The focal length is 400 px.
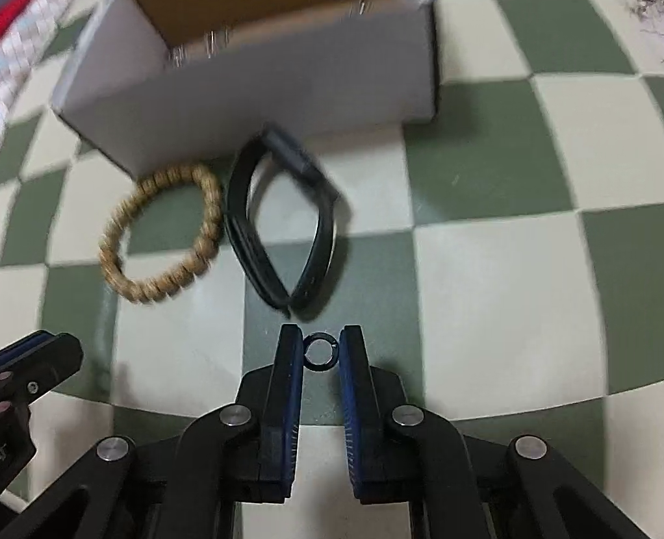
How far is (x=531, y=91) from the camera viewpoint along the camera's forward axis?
0.174 metres

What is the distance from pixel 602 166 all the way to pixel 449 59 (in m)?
0.100

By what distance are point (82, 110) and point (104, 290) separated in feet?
0.323

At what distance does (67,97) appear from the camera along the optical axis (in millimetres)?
155

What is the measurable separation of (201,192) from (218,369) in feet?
0.302

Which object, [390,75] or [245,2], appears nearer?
[390,75]

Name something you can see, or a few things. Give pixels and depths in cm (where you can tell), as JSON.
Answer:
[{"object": "open white box", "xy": [257, 80], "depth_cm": 15.1}, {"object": "small dark ring", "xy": [321, 350]}, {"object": "black band", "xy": [280, 222]}, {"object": "beaded bracelet", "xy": [160, 232]}, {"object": "green-and-cream checked table", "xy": [505, 249], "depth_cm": 15.7}]

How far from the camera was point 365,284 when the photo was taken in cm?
16.7

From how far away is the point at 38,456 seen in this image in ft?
0.577

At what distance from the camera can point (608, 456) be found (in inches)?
4.76

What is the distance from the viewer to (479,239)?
161mm

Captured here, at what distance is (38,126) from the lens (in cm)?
27.2

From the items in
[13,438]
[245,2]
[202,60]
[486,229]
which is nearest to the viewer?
[13,438]

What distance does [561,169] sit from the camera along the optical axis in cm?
16.0

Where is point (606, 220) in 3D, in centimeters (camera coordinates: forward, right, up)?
(14.8, 12.3, 1.9)

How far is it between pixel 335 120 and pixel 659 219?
166mm

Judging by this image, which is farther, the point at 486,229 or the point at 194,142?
the point at 194,142

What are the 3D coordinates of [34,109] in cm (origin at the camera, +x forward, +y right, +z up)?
(28.6, -28.8, 14.9)
